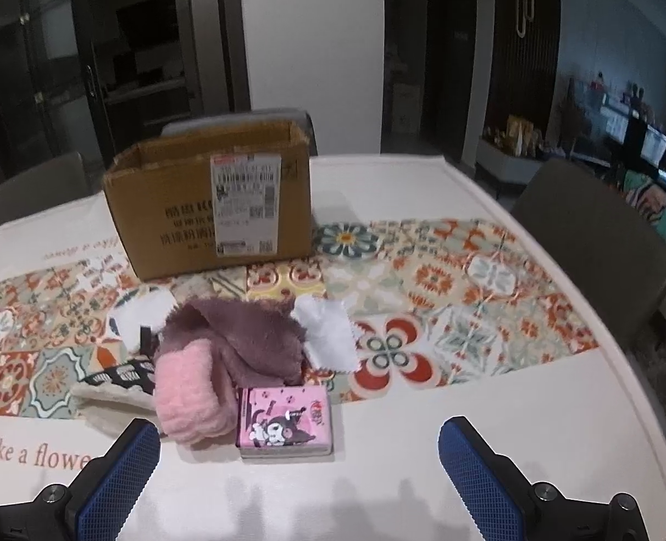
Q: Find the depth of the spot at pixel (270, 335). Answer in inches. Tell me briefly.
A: 10.5 inches, roughly.
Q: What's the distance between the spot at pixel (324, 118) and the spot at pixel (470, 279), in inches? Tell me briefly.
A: Around 48.8 inches.
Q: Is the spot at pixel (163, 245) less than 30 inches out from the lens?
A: yes
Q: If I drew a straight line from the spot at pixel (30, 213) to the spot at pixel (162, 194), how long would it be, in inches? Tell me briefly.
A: About 26.8 inches, straight-line.
